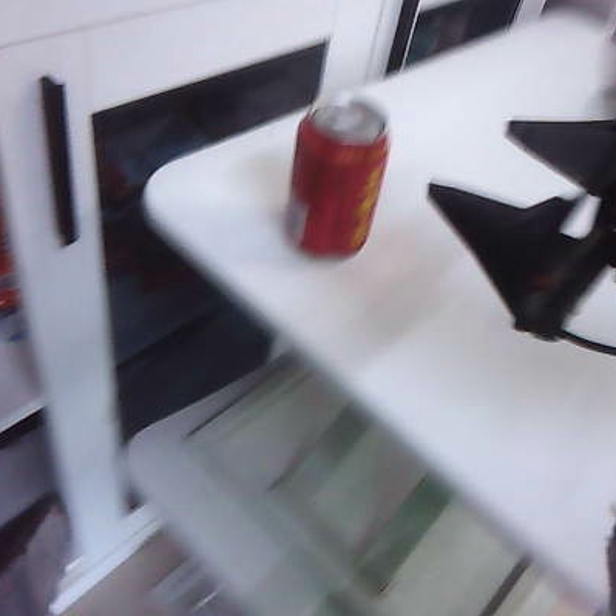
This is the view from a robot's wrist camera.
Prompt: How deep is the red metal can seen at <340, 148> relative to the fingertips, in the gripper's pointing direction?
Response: Close to 36.5cm.

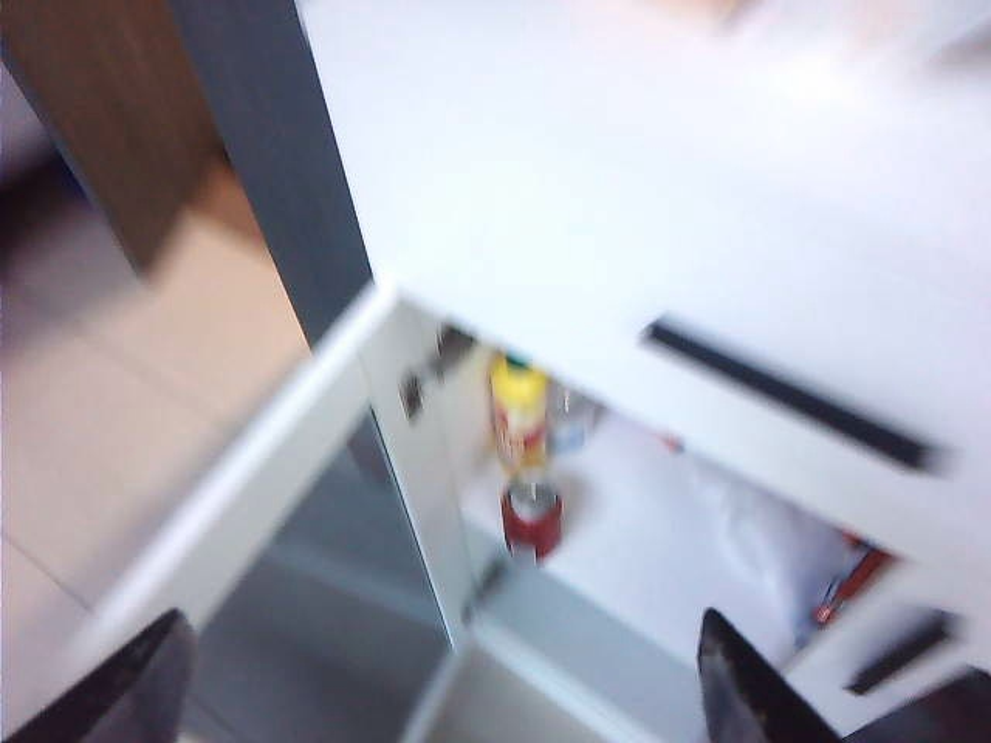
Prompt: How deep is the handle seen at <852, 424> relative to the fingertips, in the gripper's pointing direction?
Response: Close to 21.0cm.

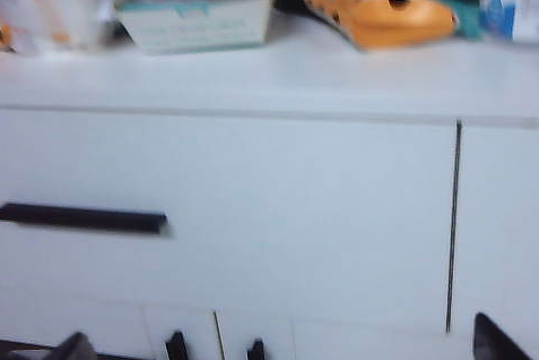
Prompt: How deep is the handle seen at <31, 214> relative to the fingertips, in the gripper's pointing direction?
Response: Close to 25.0cm.

